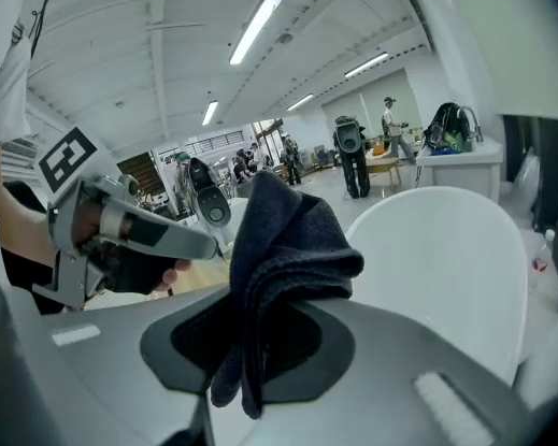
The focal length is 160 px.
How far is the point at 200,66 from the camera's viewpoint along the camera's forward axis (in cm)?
169.1

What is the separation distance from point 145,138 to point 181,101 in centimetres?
168.0

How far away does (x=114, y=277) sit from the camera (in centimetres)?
11.6

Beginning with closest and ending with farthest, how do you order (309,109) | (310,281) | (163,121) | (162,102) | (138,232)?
(310,281) → (138,232) → (162,102) → (163,121) → (309,109)

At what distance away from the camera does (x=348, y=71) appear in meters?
2.924

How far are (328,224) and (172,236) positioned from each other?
0.398 feet

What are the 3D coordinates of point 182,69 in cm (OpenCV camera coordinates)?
(-143.9, -240.1, 157.2)

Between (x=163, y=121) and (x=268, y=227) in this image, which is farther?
(x=163, y=121)

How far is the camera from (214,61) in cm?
173.5

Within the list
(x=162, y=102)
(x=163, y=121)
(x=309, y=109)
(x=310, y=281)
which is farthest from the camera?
(x=309, y=109)

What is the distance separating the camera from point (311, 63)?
2.702 m

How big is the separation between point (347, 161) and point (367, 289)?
2.208 meters

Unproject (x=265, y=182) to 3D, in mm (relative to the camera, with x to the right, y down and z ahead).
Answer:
(-8, -24, 92)

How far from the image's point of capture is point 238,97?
3.305 m

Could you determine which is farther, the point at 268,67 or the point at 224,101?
the point at 224,101

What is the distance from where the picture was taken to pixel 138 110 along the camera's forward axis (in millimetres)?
1915

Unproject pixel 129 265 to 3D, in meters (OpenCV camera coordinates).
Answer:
(-0.149, 0.049, 0.123)

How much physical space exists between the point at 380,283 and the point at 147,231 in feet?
3.020

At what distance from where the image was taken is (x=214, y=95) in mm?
2786

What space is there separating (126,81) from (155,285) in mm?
3035

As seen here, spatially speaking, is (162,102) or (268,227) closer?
(268,227)

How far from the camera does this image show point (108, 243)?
0.110 metres
